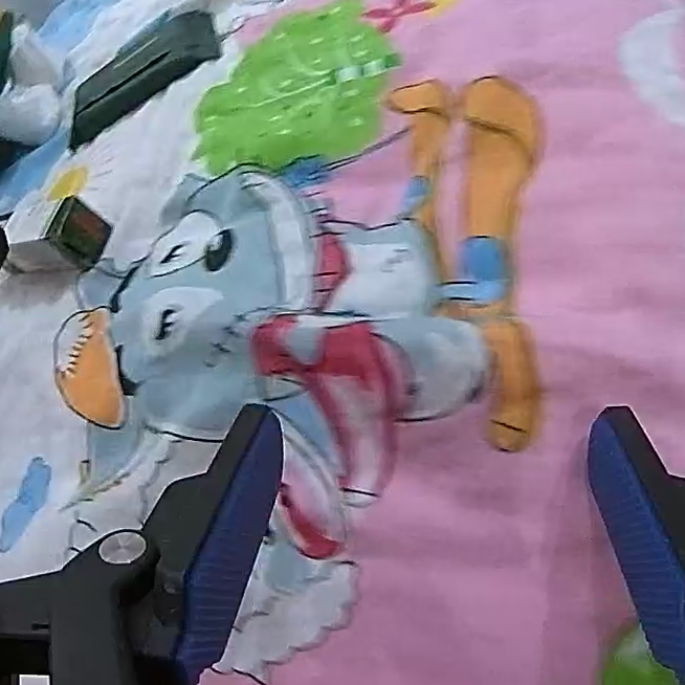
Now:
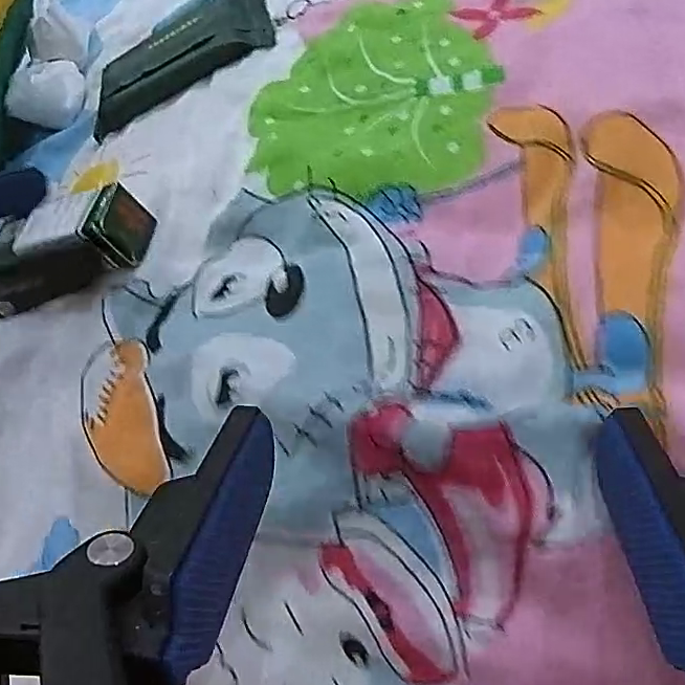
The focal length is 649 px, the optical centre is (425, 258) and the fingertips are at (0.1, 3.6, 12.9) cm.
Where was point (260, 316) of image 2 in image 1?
[199, 272]
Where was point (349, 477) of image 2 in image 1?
[253, 380]
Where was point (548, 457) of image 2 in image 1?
[406, 344]
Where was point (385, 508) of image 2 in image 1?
[282, 402]
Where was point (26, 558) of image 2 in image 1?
[7, 499]
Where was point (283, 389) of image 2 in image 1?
[207, 317]
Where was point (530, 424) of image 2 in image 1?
[397, 323]
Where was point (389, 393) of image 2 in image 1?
[287, 312]
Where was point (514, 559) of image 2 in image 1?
[385, 434]
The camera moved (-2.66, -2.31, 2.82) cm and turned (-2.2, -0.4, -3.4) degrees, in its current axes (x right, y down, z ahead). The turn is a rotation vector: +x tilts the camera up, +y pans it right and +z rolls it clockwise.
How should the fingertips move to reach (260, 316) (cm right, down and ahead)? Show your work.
Match in image 1: (199, 272)
Lens distortion: small
Corrected for the turn = (199, 272) rotated by (2.2, 0.4, 3.4) degrees = (204, 234)
Shift in y = 234 - 316 = -82 px
Pixels from centre = 234 - 258 = -24 px
Depth = (focal length * move down - pixels from centre * move ahead) / shift = (649 * (-2.31) - (-24) * 2.82) / (-82) = (-1499.19 - (-67.68)) / (-82) = -1431.51 / (-82) = 17.5 cm
Right of the camera ~ -4.6 cm
Down from the camera ~ 1.6 cm
From the fingertips = (right, down, depth) - fingertips = (-4.6, 1.6, 17.5) - (0.1, 3.6, 12.9) = (-4.7, -2.0, 4.6) cm
If I closed now, would that point be between the fingertips? no
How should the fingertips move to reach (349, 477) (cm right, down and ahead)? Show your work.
Match in image 1: (253, 380)
Lens distortion: small
Corrected for the turn = (253, 380) rotated by (2.2, 0.4, 3.4) degrees = (253, 344)
Shift in y = 344 - 477 = -133 px
Pixels from centre = 344 - 258 = 86 px
Depth = (focal length * move down - pixels from centre * move ahead) / shift = (649 * (-2.31) - 86 * 2.82) / (-133) = (-1499.19 - 242.52) / (-133) = -1741.71 / (-133) = 13.1 cm
Right of the camera ~ -1.6 cm
Down from the camera ~ 4.6 cm
From the fingertips = (right, down, depth) - fingertips = (-1.6, 4.6, 13.1) - (0.1, 3.6, 12.9) = (-1.7, 1.0, 0.2) cm
If I closed now, would that point be between the fingertips? yes
